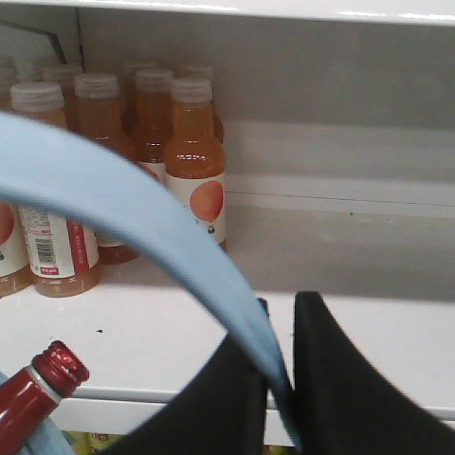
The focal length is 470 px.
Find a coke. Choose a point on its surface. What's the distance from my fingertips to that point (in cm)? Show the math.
Where the fingertips would meet: pixel (280, 321), depth ≈ 12.0 cm
Coke: pixel (25, 403), depth ≈ 21.5 cm
Forward = object depth − fingertip depth = 21.5 − 12.0 = 9.5 cm
Right of the fingertips ≈ -11.7 cm
Down from the fingertips ≈ 6.1 cm
Straight-line distance = √(forward² + right² + down²) = √(9.5² + (-11.7)² + 6.1²) = 16.3 cm
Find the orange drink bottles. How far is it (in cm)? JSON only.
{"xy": [193, 161], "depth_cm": 45.7}
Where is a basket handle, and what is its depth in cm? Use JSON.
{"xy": [130, 203], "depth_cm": 7.7}
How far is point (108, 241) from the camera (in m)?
0.48
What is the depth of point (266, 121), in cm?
63.7
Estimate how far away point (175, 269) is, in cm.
7.9
